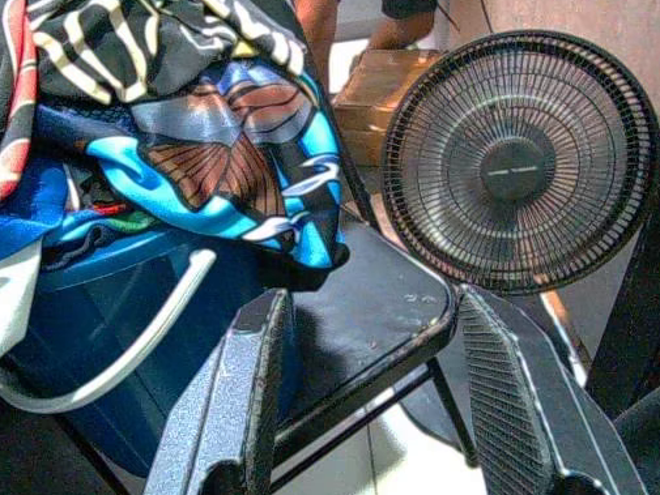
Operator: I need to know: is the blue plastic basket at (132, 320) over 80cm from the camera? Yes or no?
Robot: no
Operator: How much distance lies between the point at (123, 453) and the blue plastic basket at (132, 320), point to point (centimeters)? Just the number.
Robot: 18.7
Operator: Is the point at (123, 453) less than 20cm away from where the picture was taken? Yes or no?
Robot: no
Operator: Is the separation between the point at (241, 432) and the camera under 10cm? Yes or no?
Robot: yes
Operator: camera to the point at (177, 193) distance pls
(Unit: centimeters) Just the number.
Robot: 28.4
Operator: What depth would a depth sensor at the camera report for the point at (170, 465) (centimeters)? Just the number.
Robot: 6.8
